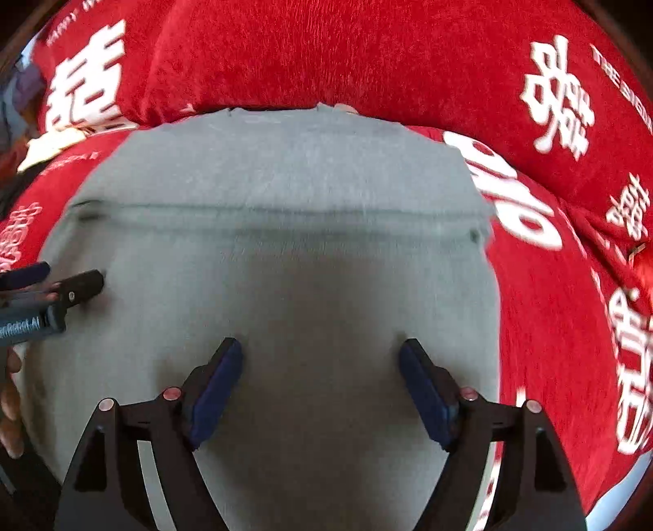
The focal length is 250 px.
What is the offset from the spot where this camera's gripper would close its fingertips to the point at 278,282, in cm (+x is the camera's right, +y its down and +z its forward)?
(-2.4, -3.5, 0.4)

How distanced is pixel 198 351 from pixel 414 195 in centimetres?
17.6

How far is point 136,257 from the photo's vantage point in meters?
0.14

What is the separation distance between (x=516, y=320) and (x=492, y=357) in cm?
4.4

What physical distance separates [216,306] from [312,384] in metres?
0.06

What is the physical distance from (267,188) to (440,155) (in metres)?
0.18

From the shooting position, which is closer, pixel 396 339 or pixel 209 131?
pixel 396 339

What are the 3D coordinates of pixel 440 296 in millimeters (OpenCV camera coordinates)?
(67, 10, 130)

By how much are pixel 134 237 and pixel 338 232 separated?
0.492ft

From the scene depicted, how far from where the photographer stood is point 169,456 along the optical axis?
4.5cm

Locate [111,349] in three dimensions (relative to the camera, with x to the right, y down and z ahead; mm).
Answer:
(-127, 43, 108)

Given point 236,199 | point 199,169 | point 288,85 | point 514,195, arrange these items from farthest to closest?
point 288,85 > point 514,195 > point 199,169 > point 236,199

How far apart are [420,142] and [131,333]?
0.31 m

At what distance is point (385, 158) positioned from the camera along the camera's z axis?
0.20 meters

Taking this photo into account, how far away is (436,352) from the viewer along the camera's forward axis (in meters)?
0.11

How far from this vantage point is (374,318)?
4.88 inches

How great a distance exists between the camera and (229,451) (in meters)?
0.09

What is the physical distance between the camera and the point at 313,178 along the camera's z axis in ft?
0.60

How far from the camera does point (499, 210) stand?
19.6 centimetres

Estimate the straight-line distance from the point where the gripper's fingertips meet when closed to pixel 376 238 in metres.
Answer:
0.07

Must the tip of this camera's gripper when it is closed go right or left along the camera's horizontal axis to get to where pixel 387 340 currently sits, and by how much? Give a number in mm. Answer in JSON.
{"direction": "right", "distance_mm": 32}

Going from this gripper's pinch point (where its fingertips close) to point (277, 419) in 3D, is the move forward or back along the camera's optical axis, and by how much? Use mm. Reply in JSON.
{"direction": "back", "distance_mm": 30}

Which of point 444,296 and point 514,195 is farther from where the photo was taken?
point 514,195

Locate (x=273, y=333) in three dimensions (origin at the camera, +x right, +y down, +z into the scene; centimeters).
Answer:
(-2.3, 2.7, 11.9)

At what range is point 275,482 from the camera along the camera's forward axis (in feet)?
0.28

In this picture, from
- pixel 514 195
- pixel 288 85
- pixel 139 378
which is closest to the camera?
pixel 139 378

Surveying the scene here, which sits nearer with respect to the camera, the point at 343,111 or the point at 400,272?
the point at 400,272
